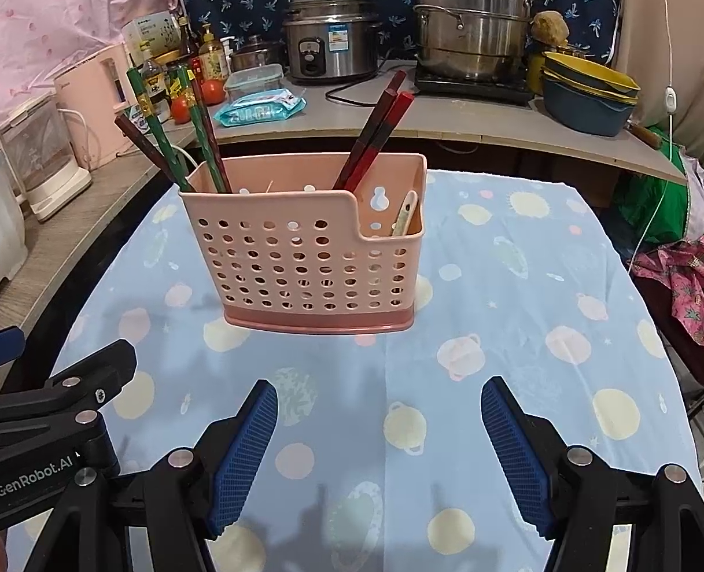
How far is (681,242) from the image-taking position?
628 millimetres

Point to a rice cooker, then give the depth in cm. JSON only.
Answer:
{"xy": [331, 45], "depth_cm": 74.9}

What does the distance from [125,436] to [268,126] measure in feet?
2.002

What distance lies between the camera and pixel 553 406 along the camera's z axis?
0.255 meters

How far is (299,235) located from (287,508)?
201mm

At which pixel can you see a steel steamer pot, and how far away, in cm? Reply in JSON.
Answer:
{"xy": [470, 17], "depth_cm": 57.7}

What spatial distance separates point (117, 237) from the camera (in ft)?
1.704

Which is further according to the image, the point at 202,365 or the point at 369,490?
the point at 202,365

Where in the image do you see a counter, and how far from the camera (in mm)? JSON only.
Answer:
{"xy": [435, 121], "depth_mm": 625}

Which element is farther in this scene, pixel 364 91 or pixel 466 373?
pixel 364 91

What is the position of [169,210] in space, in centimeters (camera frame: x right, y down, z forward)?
(-28.3, -11.6, 49.4)

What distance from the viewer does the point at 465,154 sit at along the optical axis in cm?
68.2

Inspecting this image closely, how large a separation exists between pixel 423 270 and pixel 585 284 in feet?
0.629

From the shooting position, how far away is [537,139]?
0.574 m

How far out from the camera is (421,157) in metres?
0.268

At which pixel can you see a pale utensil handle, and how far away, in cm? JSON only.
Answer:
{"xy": [405, 213], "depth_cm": 29.5}

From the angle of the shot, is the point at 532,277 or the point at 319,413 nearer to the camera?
the point at 319,413

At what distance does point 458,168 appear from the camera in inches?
27.72

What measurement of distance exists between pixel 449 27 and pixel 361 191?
614 mm

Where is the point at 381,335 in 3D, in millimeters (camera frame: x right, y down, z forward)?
(26, 45, 322)

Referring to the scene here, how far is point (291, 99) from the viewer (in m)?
0.695
